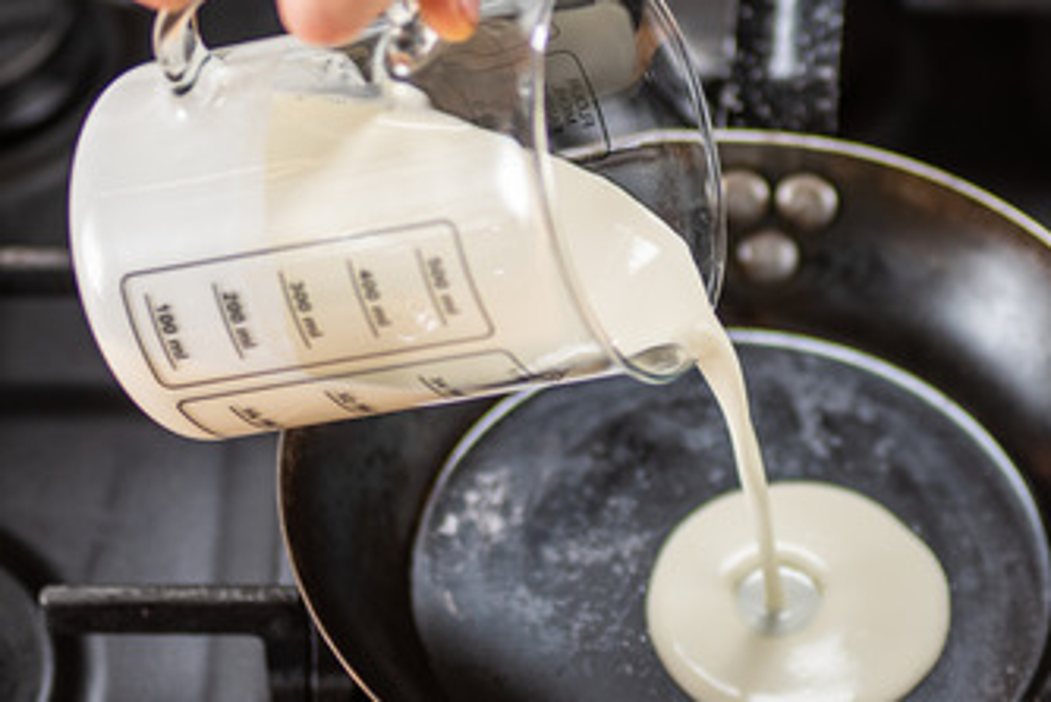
**Who's closer to the camera, the glass measuring jug at x=398, y=209 or the frying pan at x=838, y=398? Return JSON.**
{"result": "glass measuring jug"}

